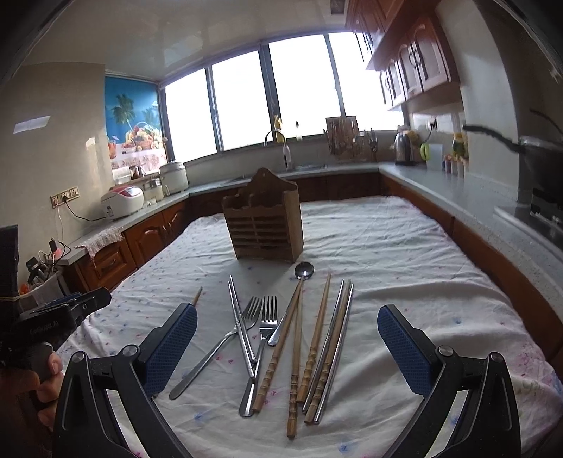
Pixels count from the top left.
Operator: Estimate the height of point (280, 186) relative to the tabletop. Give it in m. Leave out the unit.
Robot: 0.138
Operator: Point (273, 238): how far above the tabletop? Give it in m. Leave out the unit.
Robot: 0.047
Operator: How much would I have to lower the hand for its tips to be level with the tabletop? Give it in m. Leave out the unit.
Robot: 0.123
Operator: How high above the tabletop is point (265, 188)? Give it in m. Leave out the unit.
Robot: 0.137
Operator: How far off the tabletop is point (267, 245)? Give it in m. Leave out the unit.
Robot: 0.033
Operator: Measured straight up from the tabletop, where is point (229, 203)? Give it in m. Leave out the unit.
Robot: 0.120
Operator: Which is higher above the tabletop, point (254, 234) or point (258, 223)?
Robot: point (258, 223)
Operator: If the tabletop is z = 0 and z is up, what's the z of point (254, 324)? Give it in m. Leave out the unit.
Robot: 0.000
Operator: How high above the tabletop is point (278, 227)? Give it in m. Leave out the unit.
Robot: 0.069
